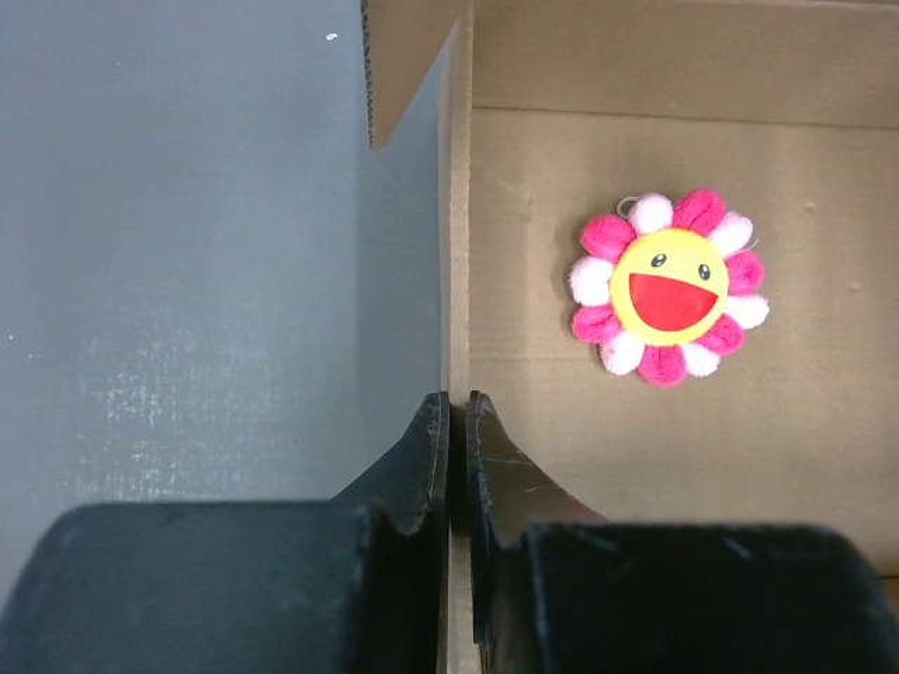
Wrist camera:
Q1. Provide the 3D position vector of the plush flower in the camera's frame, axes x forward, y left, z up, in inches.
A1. (7.3, -2.8, 0.8)

